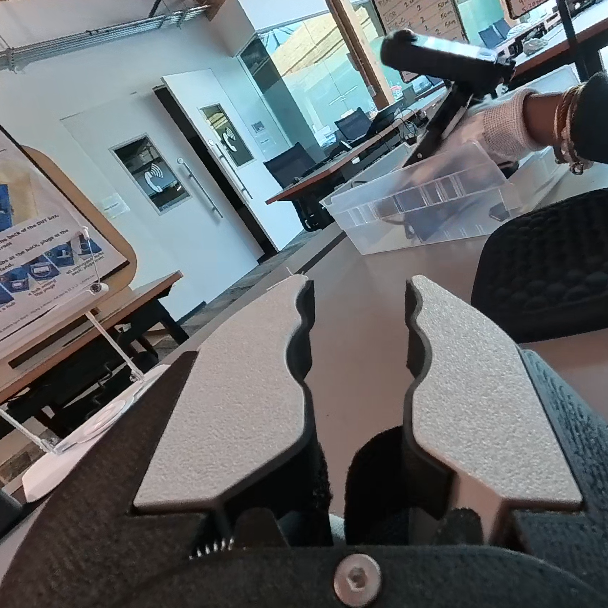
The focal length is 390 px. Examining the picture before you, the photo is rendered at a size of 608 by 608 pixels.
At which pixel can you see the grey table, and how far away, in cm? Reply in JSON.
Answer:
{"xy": [380, 348], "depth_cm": 33.6}

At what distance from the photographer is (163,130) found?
16.495ft

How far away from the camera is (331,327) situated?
44.0 centimetres

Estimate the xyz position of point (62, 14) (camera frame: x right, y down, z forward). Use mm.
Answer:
(-2377, -2941, 4470)

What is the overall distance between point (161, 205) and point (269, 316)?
5.23 m

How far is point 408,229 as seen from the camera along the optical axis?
489mm

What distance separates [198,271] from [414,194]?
4893 mm

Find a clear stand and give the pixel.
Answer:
(116,345)

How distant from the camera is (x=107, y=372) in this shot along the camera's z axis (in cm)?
172.5

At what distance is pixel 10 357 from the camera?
1.750ft

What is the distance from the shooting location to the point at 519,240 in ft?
1.01

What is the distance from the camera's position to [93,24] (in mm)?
4618

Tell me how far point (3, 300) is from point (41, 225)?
0.11 m

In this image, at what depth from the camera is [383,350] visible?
0.33m

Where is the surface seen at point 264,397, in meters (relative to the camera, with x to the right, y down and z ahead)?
(-0.007, 0.019, 0.083)
